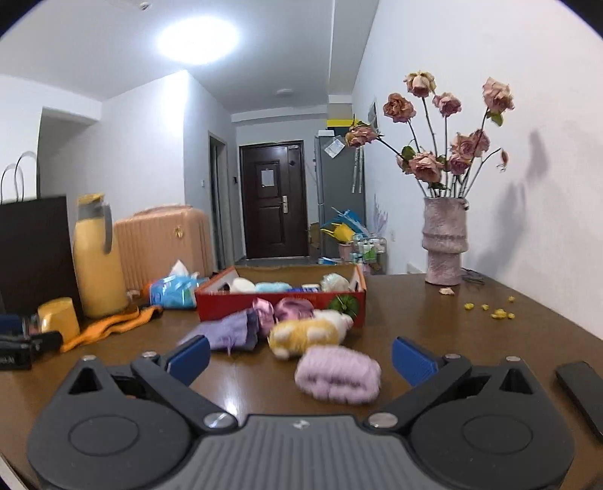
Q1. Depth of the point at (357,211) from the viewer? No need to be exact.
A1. 319 cm

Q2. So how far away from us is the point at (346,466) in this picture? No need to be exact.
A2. 4 cm

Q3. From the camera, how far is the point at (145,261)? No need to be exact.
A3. 73 cm

